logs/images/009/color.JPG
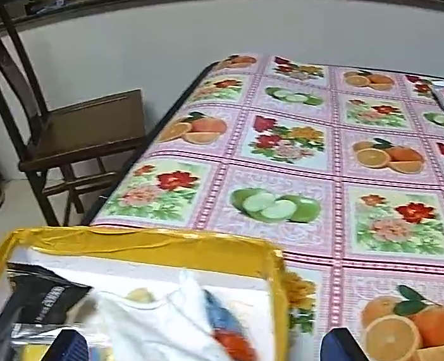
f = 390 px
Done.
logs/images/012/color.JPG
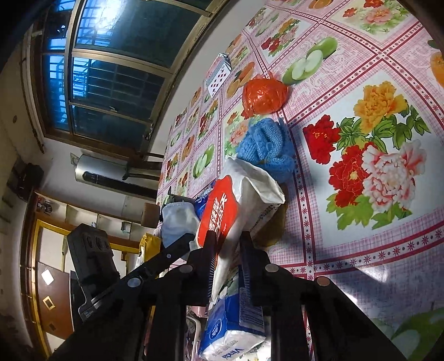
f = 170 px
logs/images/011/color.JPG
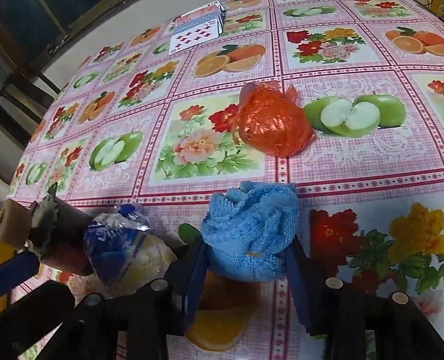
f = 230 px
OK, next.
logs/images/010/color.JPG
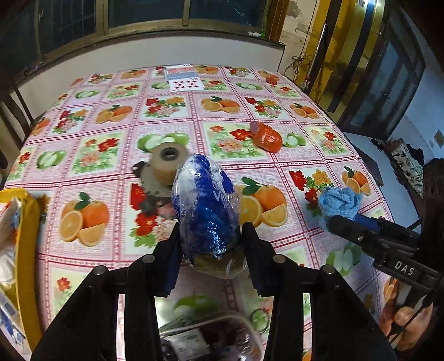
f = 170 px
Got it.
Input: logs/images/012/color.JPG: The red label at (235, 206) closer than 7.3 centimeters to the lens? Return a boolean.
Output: False
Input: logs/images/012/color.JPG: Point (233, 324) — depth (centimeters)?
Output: Approximately 7 centimeters
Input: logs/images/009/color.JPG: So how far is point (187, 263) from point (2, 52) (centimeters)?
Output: Approximately 114 centimeters
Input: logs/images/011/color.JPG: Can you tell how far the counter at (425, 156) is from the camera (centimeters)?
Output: Approximately 11 centimeters
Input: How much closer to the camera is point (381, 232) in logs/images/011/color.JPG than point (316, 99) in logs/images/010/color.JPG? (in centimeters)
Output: 102 centimeters
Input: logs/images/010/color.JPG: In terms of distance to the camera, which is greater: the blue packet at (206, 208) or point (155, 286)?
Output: The blue packet at (206, 208)
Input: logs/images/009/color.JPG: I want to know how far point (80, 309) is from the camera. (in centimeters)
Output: Approximately 24 centimeters
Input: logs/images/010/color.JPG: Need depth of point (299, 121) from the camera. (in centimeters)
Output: Approximately 37 centimeters
